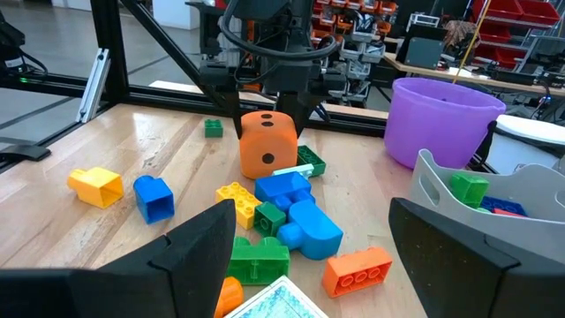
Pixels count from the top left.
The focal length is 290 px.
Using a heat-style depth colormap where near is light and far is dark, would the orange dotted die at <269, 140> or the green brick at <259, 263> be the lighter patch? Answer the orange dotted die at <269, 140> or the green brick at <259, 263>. the green brick
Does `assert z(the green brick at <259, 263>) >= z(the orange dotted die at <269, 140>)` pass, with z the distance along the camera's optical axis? no
